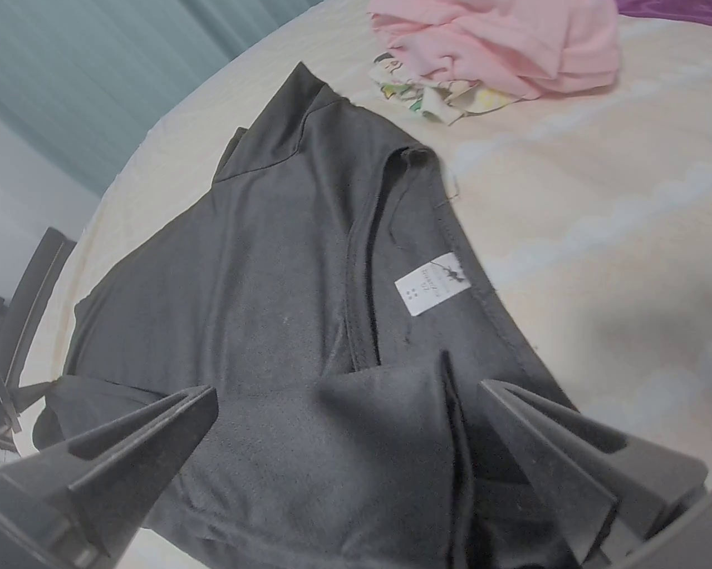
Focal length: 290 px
i need the depth for the spot at pixel (553, 117) 0.144m
Depth estimate for the spot at pixel (447, 91), please. 0.165m
How far back from the lens is the spot at pixel (328, 39)? 0.410m
